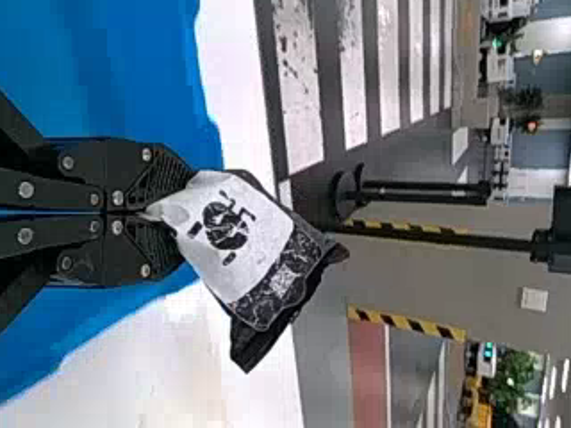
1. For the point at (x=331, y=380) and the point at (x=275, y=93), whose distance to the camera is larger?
The point at (x=331, y=380).
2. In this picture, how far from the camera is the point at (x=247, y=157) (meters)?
0.48 metres.
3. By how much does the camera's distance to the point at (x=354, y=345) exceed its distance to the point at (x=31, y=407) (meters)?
2.71 metres.
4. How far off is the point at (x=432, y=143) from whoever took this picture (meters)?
4.80 metres.
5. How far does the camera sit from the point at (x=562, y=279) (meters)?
1.95 metres.
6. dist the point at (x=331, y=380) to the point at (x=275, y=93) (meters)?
1.97 metres.
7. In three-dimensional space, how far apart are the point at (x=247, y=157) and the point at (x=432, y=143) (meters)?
4.81 metres.
